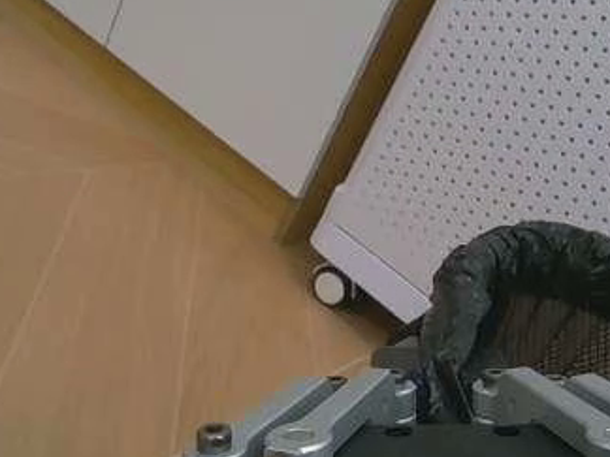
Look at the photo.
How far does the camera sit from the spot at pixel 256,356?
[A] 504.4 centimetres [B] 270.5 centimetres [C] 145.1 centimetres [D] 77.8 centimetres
D
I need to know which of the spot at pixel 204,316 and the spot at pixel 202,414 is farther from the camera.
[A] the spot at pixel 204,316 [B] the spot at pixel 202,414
A
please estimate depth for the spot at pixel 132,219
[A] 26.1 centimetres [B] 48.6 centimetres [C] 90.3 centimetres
C
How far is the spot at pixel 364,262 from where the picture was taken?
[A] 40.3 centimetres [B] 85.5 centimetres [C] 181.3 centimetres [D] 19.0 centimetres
B
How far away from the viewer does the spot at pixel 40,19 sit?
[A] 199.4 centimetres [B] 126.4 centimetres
B
